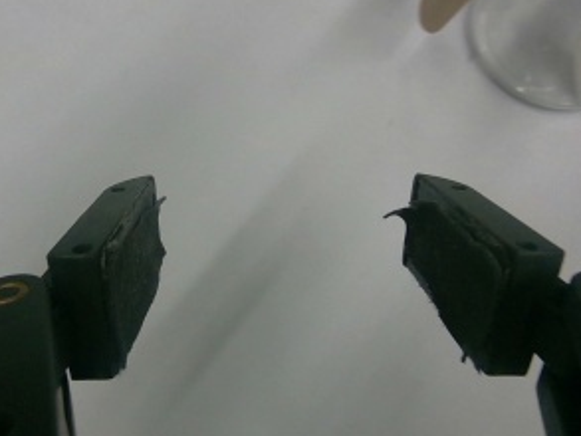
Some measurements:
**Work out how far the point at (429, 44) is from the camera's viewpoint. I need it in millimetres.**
198mm.

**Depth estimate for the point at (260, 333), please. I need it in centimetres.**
16.1cm.

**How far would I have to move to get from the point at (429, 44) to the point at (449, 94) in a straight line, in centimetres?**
2.5cm.

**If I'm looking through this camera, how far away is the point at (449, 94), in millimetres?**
195mm.

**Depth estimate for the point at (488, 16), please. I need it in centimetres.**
20.4cm.

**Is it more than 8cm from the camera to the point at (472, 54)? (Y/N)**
Y.

